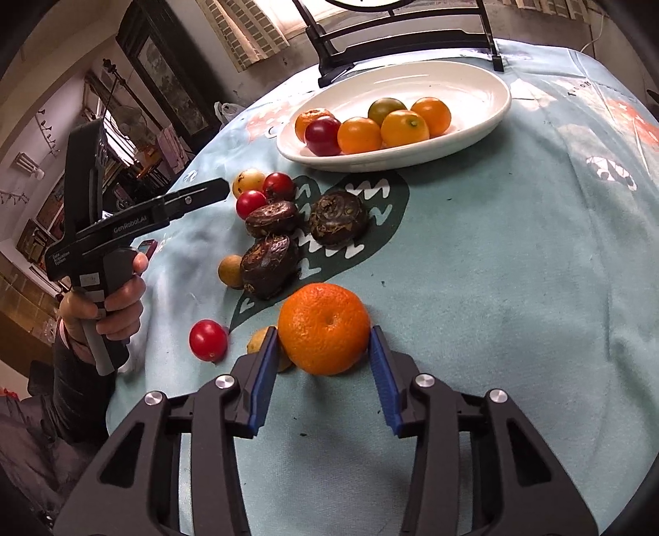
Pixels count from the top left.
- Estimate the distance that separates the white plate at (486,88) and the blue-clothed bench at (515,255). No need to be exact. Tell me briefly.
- Roughly 21 cm.
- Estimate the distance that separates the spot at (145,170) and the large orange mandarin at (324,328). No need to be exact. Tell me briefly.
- Roughly 336 cm.
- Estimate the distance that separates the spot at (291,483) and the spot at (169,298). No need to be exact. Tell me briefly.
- Roughly 22 cm.
